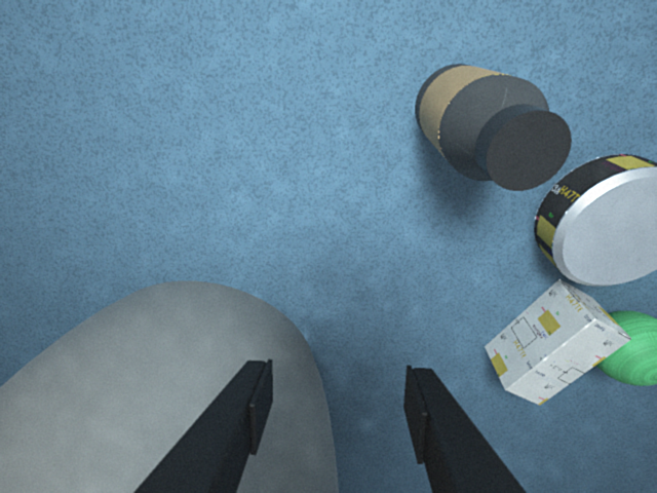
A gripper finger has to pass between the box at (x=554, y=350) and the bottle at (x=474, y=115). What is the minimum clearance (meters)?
0.145
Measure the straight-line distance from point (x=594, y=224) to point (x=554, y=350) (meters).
0.098
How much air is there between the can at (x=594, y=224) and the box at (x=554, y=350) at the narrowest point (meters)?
0.016
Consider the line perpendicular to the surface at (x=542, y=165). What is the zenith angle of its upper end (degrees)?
0
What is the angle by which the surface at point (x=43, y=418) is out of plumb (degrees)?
1
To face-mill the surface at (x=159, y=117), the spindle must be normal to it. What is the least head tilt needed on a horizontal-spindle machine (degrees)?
90
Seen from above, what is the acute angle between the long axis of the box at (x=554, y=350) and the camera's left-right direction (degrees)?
61
